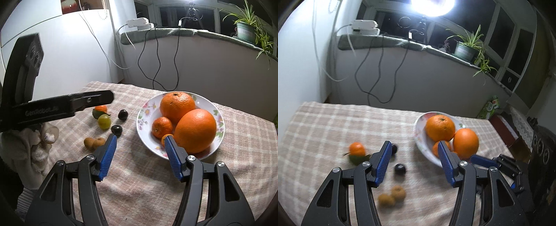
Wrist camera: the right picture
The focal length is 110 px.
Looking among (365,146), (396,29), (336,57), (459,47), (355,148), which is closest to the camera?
(355,148)

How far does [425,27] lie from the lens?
47.4 centimetres

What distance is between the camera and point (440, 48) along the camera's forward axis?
3.552 feet

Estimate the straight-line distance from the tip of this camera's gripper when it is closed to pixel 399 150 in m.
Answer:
0.110

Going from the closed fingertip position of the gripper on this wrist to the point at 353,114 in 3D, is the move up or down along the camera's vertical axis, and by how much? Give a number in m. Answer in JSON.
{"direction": "up", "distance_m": 0.037}

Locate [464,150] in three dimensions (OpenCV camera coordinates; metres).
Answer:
(0.106, 0.075, 0.205)

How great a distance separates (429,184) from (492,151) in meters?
0.288

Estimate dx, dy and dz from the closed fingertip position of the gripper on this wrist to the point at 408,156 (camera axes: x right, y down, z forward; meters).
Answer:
(-0.013, 0.055, 0.091)

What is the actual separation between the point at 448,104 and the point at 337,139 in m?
0.710

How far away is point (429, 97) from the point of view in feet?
2.211

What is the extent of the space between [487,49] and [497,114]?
3.837ft

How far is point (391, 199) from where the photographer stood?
0.127 m

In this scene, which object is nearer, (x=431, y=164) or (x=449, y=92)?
(x=431, y=164)

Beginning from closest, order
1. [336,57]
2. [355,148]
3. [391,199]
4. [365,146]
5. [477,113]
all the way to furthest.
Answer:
[391,199] → [355,148] → [365,146] → [336,57] → [477,113]

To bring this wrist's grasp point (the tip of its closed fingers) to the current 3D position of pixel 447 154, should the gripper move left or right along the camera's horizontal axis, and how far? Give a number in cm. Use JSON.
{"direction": "right", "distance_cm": 3.1}

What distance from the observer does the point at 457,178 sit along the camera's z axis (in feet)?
0.217

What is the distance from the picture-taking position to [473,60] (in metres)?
0.577

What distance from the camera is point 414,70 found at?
1.735ft

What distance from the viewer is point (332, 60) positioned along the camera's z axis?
1.214 ft

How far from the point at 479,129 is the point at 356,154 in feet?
1.435

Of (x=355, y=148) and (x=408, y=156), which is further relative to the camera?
(x=408, y=156)

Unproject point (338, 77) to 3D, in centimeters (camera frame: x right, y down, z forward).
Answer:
(-41.5, -20.7, 43.9)

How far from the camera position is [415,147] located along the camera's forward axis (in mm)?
246

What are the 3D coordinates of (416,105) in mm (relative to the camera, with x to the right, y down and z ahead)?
(9, -64, 697)

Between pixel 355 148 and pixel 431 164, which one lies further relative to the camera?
pixel 431 164

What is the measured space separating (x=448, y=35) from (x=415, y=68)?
3.260ft

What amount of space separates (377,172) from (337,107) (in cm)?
27.7
